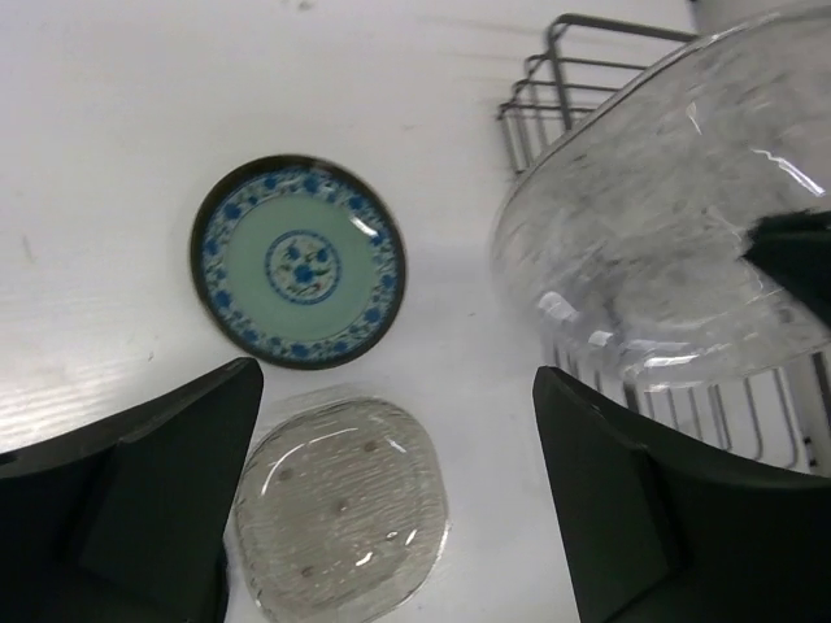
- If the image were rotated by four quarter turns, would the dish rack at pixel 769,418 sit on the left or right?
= right
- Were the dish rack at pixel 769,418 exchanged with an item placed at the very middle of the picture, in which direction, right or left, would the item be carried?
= right
